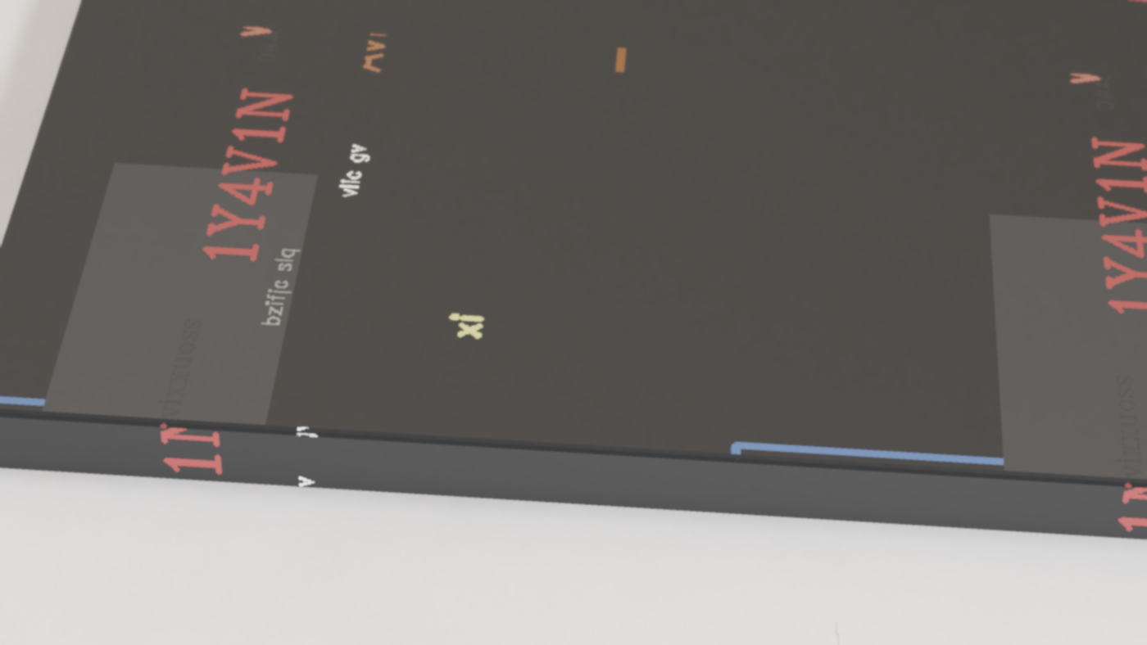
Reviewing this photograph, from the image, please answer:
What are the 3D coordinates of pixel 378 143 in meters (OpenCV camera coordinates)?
(-0.035, -0.032, 0.523)

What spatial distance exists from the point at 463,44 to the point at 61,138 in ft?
0.251

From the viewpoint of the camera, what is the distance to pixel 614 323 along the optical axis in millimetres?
489

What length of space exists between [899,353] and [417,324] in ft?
0.261

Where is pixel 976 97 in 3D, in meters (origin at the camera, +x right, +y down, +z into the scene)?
(0.073, -0.041, 0.537)

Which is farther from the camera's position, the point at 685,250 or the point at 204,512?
the point at 685,250

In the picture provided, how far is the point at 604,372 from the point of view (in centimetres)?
48.0

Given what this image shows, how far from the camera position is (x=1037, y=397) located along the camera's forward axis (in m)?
0.478

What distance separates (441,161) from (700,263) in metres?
0.052

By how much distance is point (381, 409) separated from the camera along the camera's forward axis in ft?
1.551

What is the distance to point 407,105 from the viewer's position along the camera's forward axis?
532mm

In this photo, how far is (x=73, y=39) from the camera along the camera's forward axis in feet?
1.786

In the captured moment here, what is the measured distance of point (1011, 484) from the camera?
46.6cm

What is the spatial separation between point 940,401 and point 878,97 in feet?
0.263

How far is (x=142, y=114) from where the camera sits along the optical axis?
1.733 feet

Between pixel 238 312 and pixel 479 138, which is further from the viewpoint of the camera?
pixel 479 138

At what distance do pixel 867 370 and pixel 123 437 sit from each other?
0.397 feet

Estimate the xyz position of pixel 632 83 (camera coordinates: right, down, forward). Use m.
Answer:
(0.011, -0.044, 0.538)

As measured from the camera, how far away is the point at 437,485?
18.69 inches

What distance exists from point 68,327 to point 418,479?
0.211 ft
